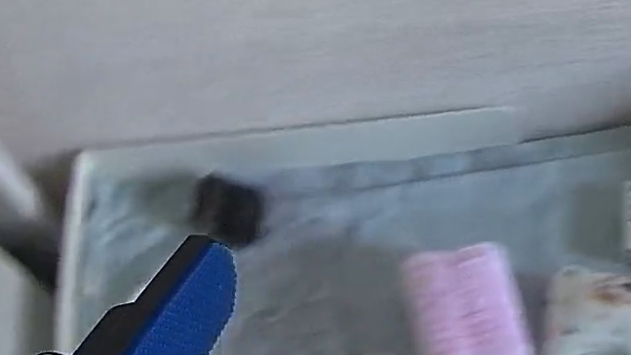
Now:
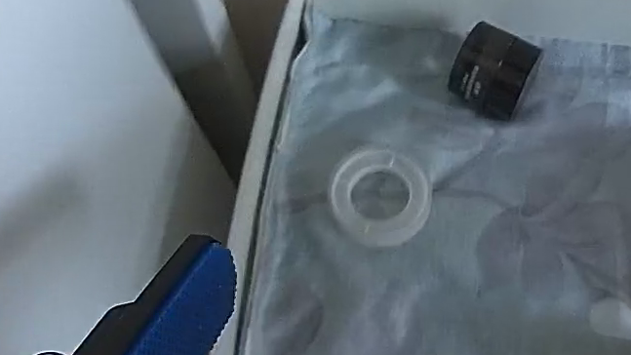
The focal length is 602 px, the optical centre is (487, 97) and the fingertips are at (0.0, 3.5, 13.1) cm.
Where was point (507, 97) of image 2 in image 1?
[243, 227]
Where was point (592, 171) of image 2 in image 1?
[313, 275]
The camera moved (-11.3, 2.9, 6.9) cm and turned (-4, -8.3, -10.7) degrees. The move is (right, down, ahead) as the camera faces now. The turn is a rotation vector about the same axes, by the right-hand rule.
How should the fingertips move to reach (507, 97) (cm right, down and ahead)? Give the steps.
Match in image 1: (243, 227)
Lens distortion: too large to triangulate
Estimated depth ≈ 26.4 cm
Right of the camera = (x - centre x) · depth / focal length = (507 - 487) · 26.4 / 602 = 0.9 cm
Down from the camera = (y - centre y) · depth / focal length = (97 - 97) · 26.4 / 602 = 0.0 cm
Offset = (right, down, depth) - fingertips = (0.9, 0.0, 26.4) - (0.0, 3.5, 13.1) = (0.9, -3.5, 13.3) cm
Between the fingers? no
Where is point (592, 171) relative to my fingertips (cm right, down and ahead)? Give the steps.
Match in image 1: (313, 275)
Lens distortion: too large to triangulate
Estimated depth ≈ 26.8 cm
Right of the camera = (x - centre x) · depth / focal length = (592 - 487) · 26.8 / 602 = 4.7 cm
Down from the camera = (y - centre y) · depth / focal length = (171 - 97) · 26.8 / 602 = 3.3 cm
Offset = (right, down, depth) - fingertips = (4.7, 3.3, 26.8) - (0.0, 3.5, 13.1) = (4.7, -0.2, 13.7) cm
Between the fingers? no
